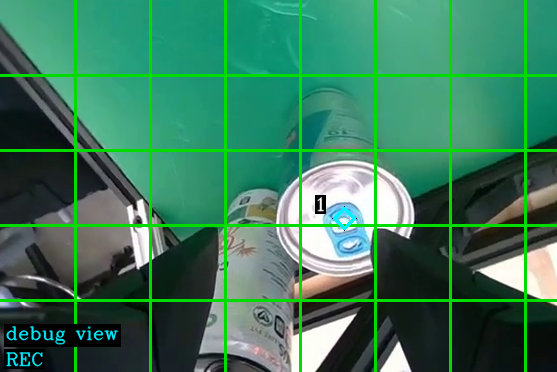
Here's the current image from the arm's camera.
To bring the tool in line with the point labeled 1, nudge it right.
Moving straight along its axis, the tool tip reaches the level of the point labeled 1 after 2.2 centimetres.
